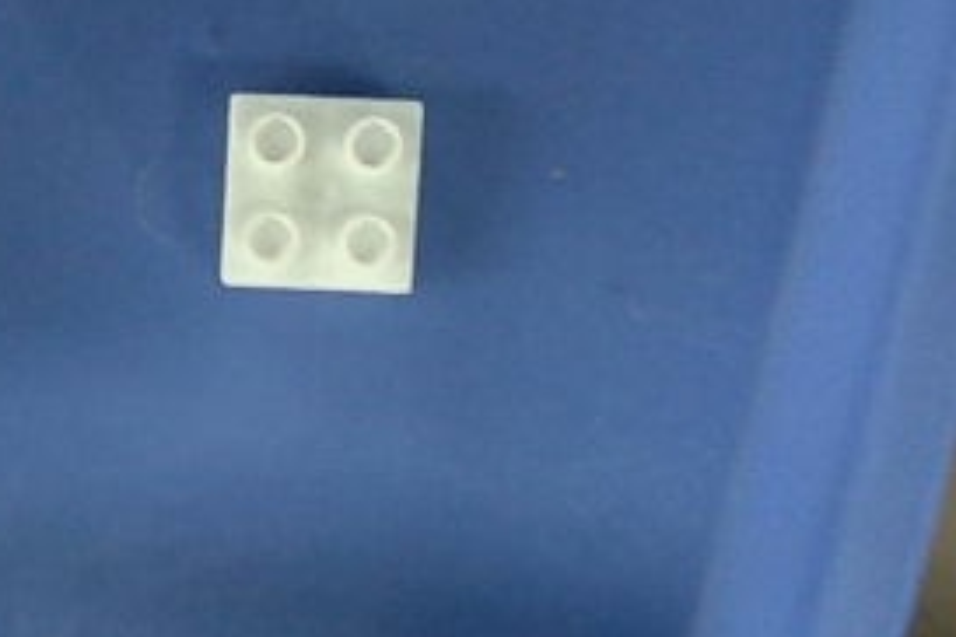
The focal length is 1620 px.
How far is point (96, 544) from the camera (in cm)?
29.8
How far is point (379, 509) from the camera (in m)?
0.30
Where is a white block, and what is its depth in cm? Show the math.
Location: (320, 166)
Edges: (316, 290), (326, 98)
Apparent size = √((326 − 316)² + (290 − 98)²) = 192 px
True size ≈ 3.2 cm
Distance = focal length × true size ÷ apparent size = 1620 × 3.2 ÷ 192 = 27.0 cm
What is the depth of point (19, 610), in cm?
30.0
